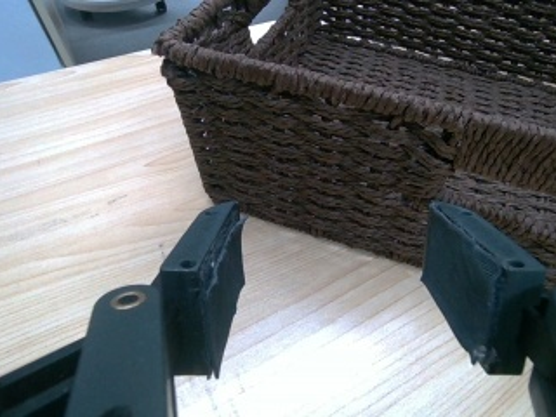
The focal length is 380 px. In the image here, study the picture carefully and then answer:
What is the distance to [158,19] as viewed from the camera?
1709mm

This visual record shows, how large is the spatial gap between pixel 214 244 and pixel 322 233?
177mm

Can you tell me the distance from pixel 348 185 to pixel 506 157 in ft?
0.267

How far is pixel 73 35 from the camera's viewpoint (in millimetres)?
1629

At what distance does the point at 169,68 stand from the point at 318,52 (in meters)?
0.225

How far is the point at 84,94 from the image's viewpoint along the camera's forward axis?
366 millimetres

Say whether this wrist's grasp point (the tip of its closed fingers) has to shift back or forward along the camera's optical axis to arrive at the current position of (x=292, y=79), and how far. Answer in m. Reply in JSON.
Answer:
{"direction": "forward", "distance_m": 0.071}

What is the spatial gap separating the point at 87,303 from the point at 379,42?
362 mm

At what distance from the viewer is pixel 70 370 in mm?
62

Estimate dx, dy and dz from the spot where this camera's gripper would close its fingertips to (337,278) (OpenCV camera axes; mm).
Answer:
(23, 37, 124)

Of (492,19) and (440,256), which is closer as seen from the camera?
(440,256)

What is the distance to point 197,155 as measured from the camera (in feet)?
0.813

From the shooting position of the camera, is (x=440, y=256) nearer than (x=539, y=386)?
No

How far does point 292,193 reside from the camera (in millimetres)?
237

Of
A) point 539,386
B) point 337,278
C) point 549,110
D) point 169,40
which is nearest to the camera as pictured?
point 539,386

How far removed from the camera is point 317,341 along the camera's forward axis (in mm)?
211

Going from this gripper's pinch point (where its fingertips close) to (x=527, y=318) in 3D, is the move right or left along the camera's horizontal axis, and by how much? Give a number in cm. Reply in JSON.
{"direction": "right", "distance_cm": 3.1}

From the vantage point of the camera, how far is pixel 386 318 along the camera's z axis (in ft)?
0.718

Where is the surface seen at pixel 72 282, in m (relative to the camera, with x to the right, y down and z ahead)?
(-0.127, 0.046, 0.238)

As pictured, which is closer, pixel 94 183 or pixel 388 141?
pixel 388 141

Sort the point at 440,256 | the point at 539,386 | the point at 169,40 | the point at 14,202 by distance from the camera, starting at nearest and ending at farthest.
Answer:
the point at 539,386
the point at 440,256
the point at 169,40
the point at 14,202

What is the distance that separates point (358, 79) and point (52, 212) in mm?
285

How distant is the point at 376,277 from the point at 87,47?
171.4 cm

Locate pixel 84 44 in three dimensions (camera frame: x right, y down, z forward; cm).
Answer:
(-79.5, -67.6, 158.1)

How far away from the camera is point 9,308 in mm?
228

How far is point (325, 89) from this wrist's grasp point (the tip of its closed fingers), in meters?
0.095

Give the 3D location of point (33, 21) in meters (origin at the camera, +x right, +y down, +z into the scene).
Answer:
(-0.765, -0.587, 1.214)
